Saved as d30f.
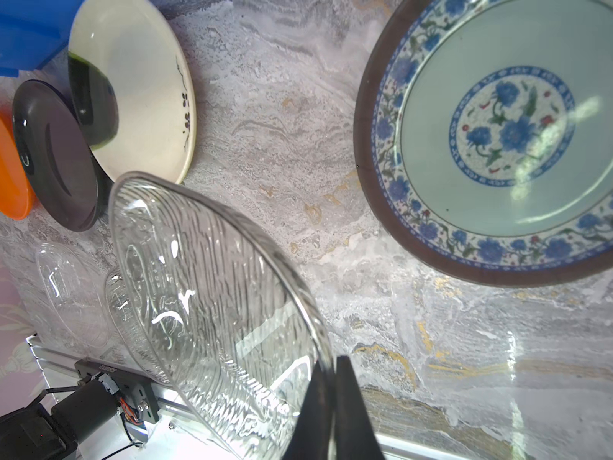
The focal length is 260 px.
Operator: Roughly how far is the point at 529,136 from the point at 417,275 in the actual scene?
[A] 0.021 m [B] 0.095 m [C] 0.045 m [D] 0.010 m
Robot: B
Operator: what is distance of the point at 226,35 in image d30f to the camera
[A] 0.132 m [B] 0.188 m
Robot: B
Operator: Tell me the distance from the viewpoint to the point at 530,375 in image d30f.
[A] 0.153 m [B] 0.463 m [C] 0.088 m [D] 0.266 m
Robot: A
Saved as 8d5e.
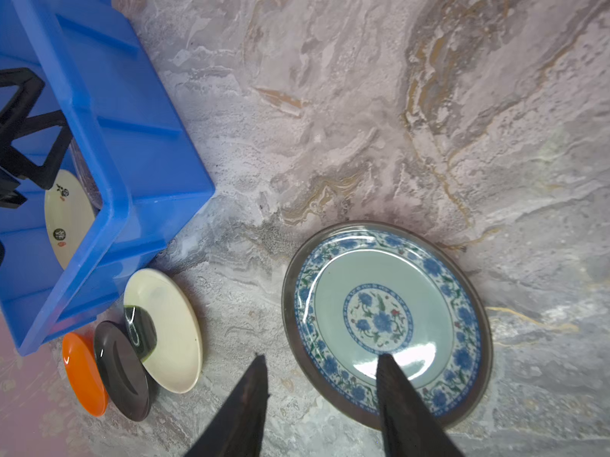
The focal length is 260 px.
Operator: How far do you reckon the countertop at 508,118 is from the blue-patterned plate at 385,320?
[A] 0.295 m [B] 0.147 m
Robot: B
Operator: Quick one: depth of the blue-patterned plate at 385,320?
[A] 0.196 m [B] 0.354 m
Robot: A
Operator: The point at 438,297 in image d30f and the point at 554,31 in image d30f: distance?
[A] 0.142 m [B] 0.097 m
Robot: A
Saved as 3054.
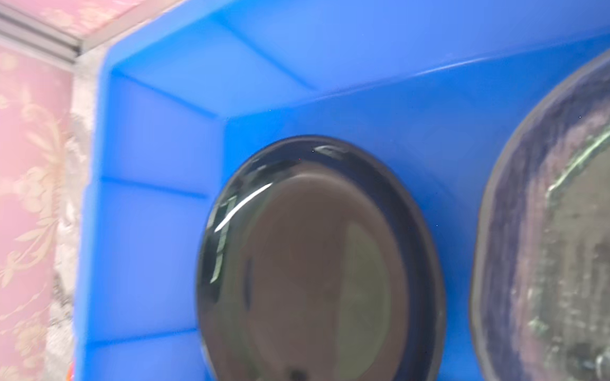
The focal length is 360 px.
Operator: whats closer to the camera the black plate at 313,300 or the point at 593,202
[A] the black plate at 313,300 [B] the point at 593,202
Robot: B
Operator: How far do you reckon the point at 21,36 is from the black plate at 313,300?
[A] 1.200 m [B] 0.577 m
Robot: B
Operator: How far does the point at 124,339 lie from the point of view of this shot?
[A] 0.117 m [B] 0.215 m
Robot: B
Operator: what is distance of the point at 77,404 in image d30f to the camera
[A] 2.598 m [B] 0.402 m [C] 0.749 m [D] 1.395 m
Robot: B
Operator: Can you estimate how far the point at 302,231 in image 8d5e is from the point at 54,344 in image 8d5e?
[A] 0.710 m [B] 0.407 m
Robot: A
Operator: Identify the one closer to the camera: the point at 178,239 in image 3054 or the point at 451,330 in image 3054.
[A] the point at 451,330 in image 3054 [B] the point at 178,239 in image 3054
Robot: A
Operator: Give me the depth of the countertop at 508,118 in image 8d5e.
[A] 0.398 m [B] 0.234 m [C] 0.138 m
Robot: C
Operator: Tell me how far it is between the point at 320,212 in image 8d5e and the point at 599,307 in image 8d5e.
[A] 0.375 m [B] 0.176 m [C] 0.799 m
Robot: B
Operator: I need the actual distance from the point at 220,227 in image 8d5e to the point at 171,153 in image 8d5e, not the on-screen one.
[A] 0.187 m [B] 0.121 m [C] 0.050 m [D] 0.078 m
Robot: D
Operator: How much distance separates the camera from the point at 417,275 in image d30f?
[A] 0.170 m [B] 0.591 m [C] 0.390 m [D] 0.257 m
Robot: A
